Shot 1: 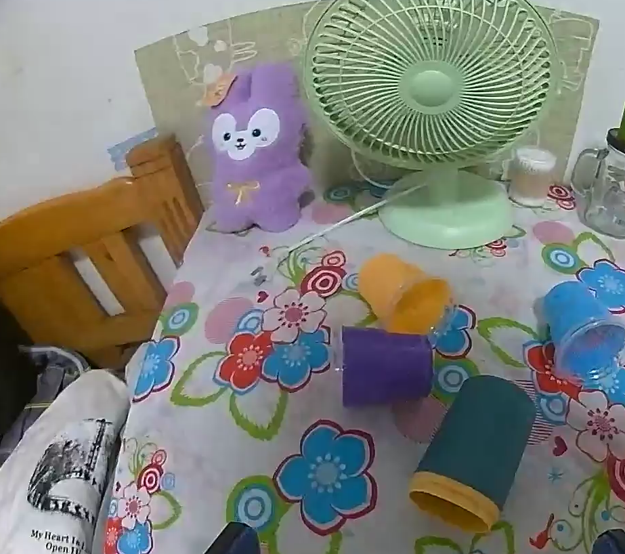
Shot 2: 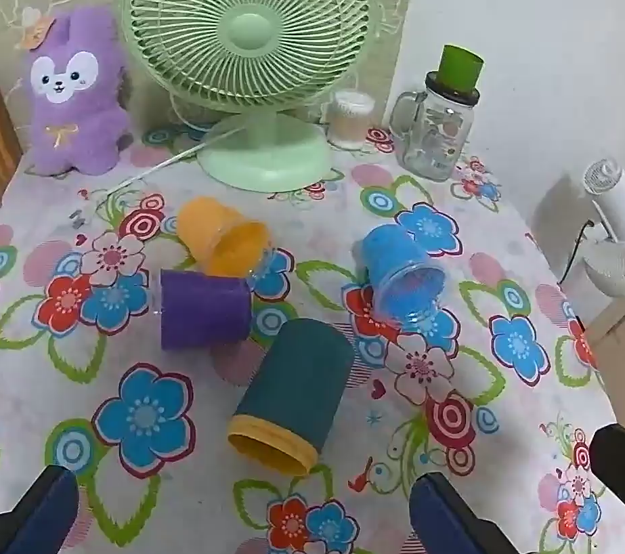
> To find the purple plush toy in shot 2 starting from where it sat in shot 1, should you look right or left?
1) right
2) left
2
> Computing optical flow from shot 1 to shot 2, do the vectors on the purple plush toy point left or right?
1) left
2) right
1
